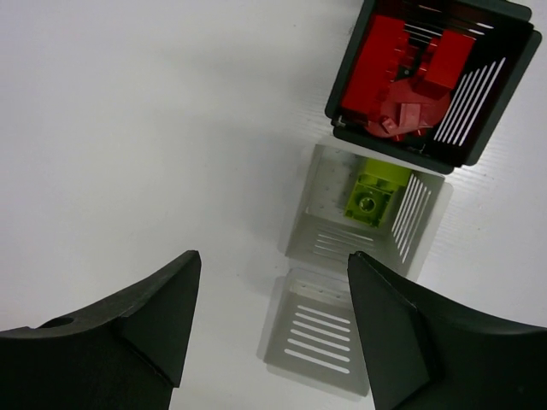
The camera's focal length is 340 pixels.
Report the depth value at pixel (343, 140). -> Approx. 18.7 centimetres.
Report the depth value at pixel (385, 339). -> Approx. 10.1 centimetres.
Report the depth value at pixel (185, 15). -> Approx. 29.0 centimetres.
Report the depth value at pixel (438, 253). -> Approx. 29.5 centimetres.
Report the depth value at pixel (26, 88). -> Approx. 34.1 centimetres.
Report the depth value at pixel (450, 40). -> Approx. 20.2 centimetres.
